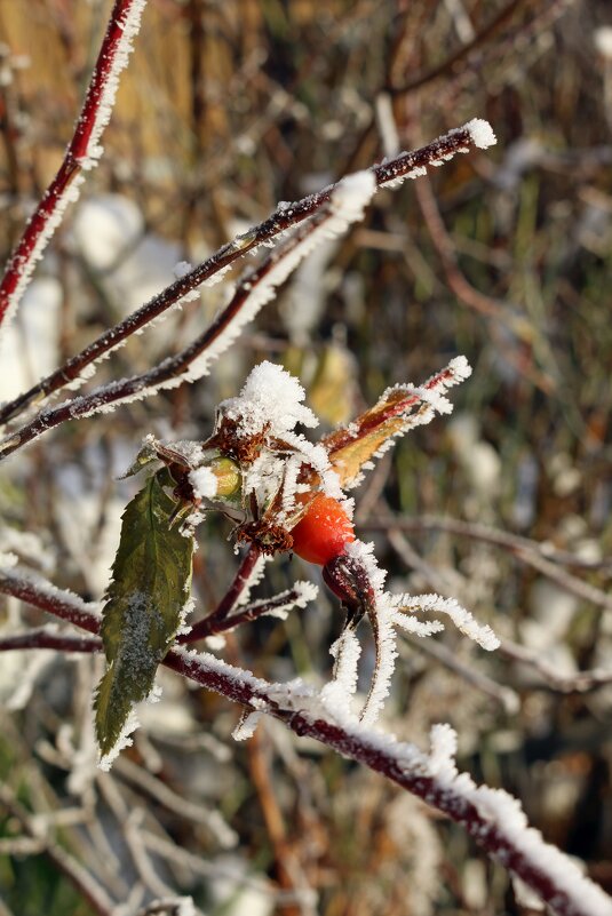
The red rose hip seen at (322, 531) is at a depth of 205 millimeters.
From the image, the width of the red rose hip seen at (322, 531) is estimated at 11 millimeters.
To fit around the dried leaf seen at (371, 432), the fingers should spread 7 millimeters.
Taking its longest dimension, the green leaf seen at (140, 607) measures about 44 millimeters.
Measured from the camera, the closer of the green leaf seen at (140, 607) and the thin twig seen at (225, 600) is the green leaf.
